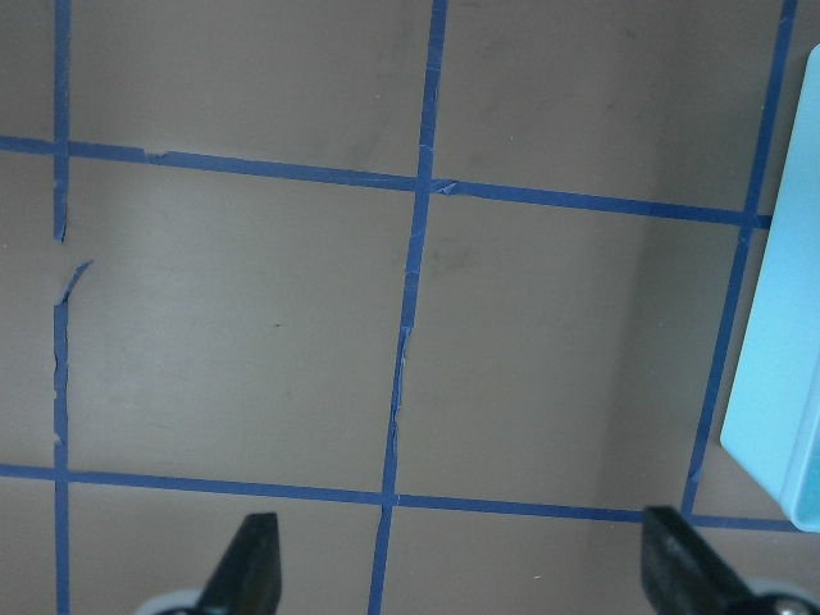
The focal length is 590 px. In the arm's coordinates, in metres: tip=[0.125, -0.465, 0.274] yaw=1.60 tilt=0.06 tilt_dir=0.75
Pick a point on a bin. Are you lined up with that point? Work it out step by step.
Bin: at (779, 346)
Spot straight below the gripper: (415, 335)
Gap right in the picture ≈ 0.245 m
Gap up in the picture ≈ -0.006 m
Picture right, in the arm's axes = (cos(yaw), sin(yaw)) = (cos(1.60), sin(1.60)) = (-0.029, 1.000)
Picture up, in the arm's axes = (-sin(yaw), cos(yaw)) = (-1.000, -0.029)
Move = gap right × picture right + gap up × picture up = 0.245 × (-0.029, 1.000) + (-0.006) × (-1.000, -0.029) = (-0.001, 0.245) m
Goal = tip + move = (0.125, -0.465) + (-0.001, 0.245) = (0.124, -0.220) m
Length of the move = √((-0.001)² + 0.245²) = 0.245 m
Lined up (within 0.02 m)? 0.245 ≥ 0.02, so no
